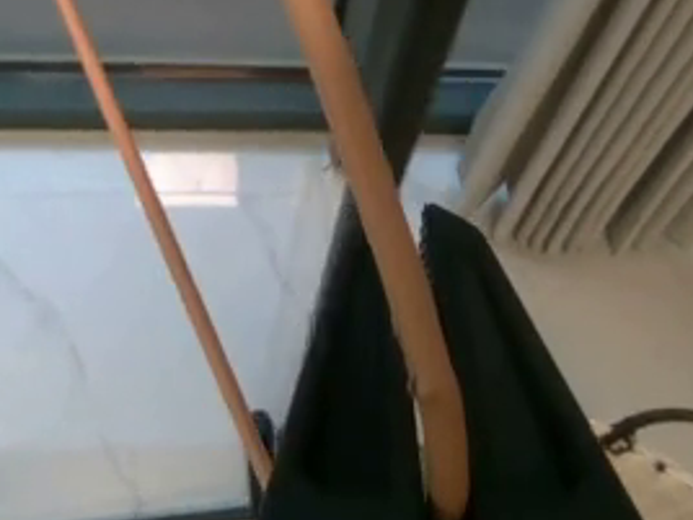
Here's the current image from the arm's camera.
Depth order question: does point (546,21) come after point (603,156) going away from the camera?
no

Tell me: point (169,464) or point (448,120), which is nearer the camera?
point (169,464)

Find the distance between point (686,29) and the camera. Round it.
~42 inches

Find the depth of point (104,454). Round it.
~45 inches

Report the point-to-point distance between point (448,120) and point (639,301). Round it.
~18 inches

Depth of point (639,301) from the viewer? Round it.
~58 inches

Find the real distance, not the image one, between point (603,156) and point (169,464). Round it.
~31 inches

